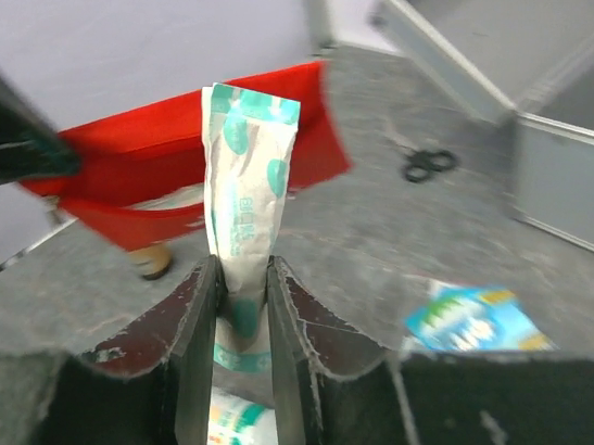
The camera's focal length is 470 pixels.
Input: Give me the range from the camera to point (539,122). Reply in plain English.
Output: Around 390 mm.
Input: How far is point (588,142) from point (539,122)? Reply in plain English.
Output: 38 mm
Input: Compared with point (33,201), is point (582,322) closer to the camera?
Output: Yep.
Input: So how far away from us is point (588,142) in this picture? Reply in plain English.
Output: The camera is 370 mm from point (588,142).
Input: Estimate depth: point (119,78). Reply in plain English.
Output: Somewhere near 682 mm.
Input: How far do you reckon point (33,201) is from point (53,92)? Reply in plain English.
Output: roughly 170 mm
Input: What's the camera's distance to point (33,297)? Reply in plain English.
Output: About 549 mm.
